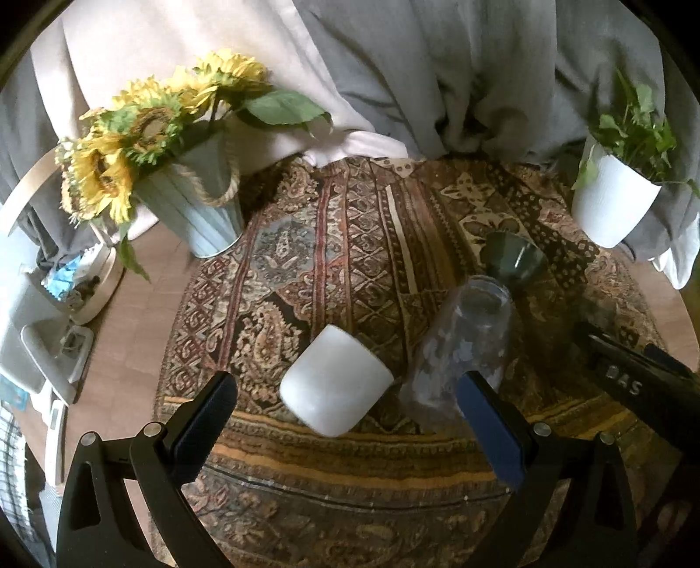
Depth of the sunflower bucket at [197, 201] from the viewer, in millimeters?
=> About 273 millimeters from the camera.
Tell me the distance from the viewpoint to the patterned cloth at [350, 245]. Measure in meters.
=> I'd say 0.329 meters.
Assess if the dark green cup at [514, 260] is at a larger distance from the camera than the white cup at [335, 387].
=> yes
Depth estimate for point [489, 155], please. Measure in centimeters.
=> 36.5 centimeters.
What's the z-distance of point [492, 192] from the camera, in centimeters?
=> 36.5 centimeters.
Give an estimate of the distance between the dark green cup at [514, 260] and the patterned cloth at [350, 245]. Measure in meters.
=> That's roughly 0.193 meters.
